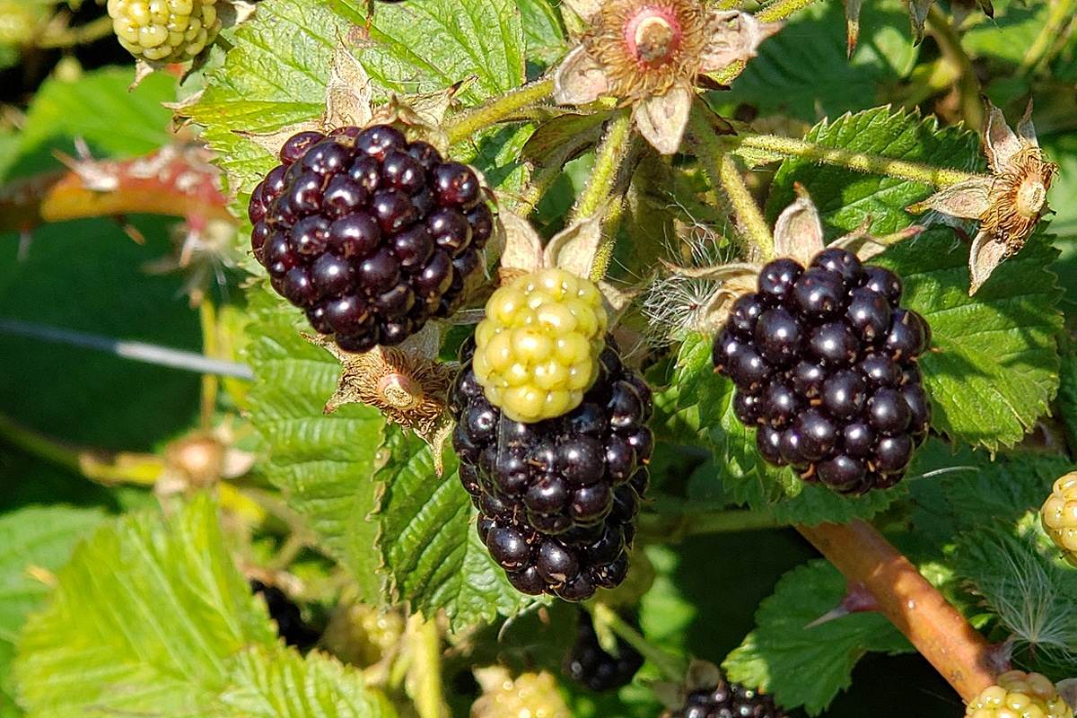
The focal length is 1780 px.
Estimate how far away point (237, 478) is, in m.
0.272
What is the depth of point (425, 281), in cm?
14.4
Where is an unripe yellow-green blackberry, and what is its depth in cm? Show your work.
Position in the image: (539, 345)
Edge pixels: (511, 417), (569, 273)
Size in pixels = √((569 − 511)² + (417 − 273)²) = 155 px
Physical size ≈ 1.3 cm
Depth = focal length × physical size ÷ size in pixels = 1780 × 1.3 ÷ 155 = 14.9 cm
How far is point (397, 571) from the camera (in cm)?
19.4
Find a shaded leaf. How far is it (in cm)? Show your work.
Position in the image: (437, 540)
Edge pixels: (388, 433), (478, 622)
Size in pixels = √((478 − 388)² + (622 − 433)²) = 209 px
Physical size ≈ 2.3 cm
Depth = focal length × physical size ÷ size in pixels = 1780 × 2.3 ÷ 209 = 19.6 cm
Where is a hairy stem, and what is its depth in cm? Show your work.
Position in the image: (854, 161)
Edge pixels: (739, 139), (979, 176)
Size in pixels = √((979 − 739)² + (176 − 139)²) = 243 px
Physical size ≈ 2.3 cm
Depth = focal length × physical size ÷ size in pixels = 1780 × 2.3 ÷ 243 = 16.8 cm
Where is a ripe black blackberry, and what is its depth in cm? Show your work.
Position in the image: (556, 479)
Edge pixels: (567, 599), (607, 345)
Size in pixels = √((607 − 567)² + (599 − 345)²) = 257 px
Physical size ≈ 2.1 cm
Depth = focal length × physical size ÷ size in pixels = 1780 × 2.1 ÷ 257 = 14.5 cm
